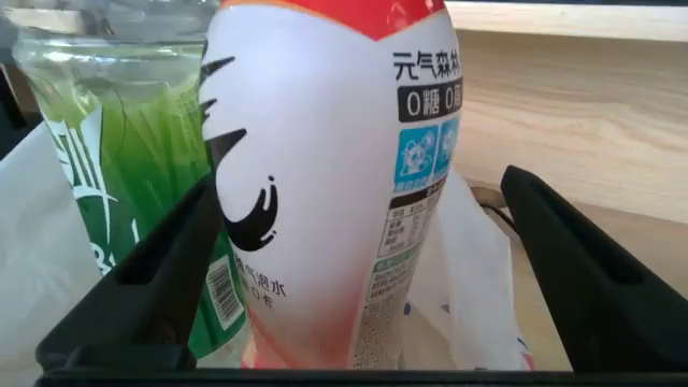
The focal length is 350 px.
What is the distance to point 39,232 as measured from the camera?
16.6 cm

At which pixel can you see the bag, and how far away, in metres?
(472, 281), 0.161 metres

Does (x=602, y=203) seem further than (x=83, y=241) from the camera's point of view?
Yes

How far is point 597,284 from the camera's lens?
7.7cm

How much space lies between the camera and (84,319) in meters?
0.066

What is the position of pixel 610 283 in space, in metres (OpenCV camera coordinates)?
(0.059, 0.019, 0.076)

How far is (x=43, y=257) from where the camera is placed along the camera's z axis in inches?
6.65

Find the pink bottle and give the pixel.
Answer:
(334, 184)

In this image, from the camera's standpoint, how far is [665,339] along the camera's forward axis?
0.064m

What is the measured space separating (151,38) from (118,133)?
3.1 cm

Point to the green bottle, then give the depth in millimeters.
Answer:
(118, 215), 125 millimeters

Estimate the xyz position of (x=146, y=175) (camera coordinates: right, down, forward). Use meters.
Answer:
(-0.067, -0.007, 0.122)

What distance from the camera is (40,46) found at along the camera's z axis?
9.7 centimetres

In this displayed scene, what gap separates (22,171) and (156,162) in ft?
0.295

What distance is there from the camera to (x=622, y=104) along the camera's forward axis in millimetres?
311

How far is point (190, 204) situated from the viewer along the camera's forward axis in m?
0.099

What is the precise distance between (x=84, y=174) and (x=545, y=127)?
1.212 feet

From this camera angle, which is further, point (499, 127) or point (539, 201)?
point (499, 127)

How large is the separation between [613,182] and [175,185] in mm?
390

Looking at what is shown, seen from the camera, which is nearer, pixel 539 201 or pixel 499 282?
pixel 539 201
